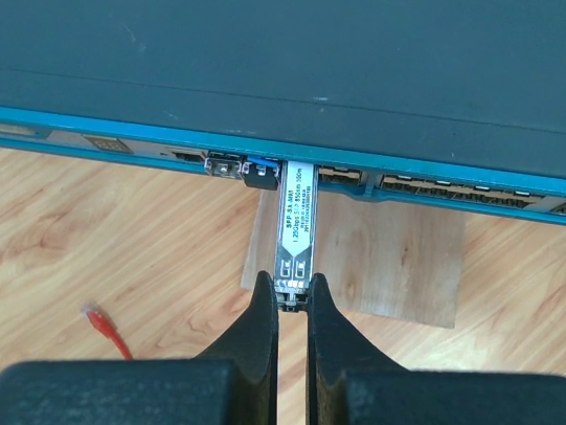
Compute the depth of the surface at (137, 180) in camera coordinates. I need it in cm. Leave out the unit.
48.1
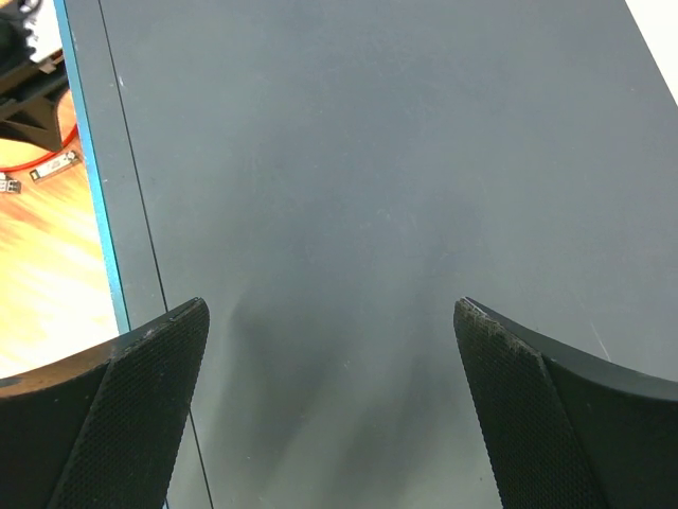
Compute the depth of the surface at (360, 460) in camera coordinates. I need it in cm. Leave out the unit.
16.1
